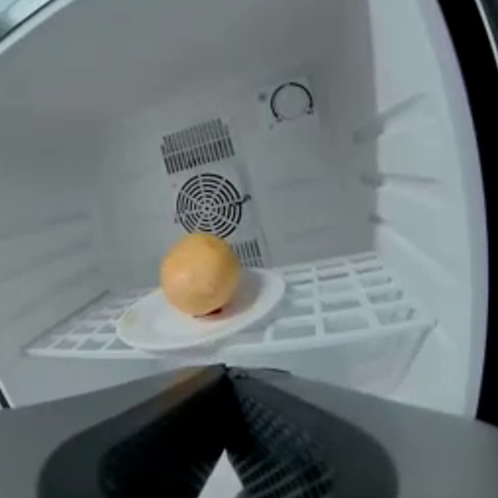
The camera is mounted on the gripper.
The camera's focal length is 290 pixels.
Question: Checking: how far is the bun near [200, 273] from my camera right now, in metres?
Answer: 0.218 metres or so.

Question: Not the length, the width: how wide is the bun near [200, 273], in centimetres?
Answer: Looks like 6.4 centimetres.

